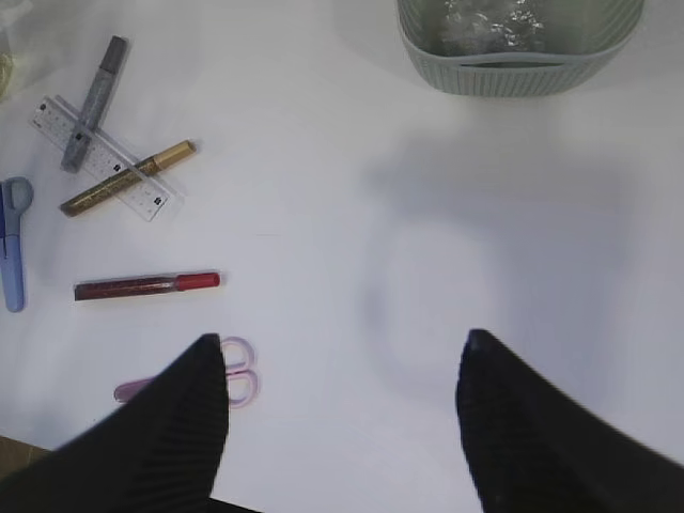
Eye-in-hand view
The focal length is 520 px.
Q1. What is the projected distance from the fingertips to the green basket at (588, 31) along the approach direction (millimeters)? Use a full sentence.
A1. The green basket at (588, 31) lies ahead of the gripper tips, along the gripper axis, by 307 millimeters.

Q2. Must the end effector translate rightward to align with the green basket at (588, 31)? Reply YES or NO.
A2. YES.

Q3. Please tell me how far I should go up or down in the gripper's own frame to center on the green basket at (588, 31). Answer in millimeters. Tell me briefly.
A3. It's 50 millimeters up in the gripper's frame.

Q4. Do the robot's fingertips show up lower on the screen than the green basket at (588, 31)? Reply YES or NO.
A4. YES.

